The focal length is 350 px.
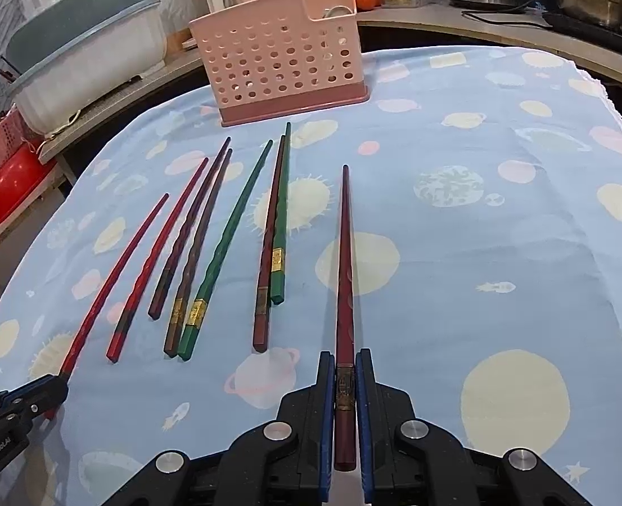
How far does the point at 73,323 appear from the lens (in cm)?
24.3

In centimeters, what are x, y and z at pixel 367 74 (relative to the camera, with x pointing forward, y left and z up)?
(42.5, -7.1, 24.4)

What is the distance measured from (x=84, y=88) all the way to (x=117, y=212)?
0.509 meters

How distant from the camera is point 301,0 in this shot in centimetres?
29.6

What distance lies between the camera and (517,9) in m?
0.683

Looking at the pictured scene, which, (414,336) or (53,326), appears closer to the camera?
(414,336)

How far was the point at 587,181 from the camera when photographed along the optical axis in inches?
7.78

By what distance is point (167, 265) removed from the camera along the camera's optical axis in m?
0.250

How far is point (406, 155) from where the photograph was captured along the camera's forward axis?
273mm

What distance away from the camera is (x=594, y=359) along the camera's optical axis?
11.9 cm

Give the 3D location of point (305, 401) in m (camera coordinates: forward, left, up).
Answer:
(0.082, 0.002, -0.037)

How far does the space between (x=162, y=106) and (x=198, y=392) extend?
0.508 m

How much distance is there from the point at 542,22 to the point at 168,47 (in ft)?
3.468

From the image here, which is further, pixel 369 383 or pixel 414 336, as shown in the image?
pixel 414 336

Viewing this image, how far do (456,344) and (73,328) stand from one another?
0.284 m

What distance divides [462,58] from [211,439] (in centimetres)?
50.9

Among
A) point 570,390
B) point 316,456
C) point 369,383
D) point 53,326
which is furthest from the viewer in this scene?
point 53,326

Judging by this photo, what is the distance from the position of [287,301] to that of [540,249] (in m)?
0.154

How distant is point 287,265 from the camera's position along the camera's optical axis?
222 millimetres

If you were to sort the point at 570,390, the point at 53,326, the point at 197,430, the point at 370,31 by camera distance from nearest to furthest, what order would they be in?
the point at 570,390
the point at 197,430
the point at 53,326
the point at 370,31

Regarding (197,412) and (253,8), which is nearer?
(197,412)

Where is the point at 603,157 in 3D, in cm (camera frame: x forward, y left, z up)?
(21.3, -24.6, 8.9)

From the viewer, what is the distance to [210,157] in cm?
36.5
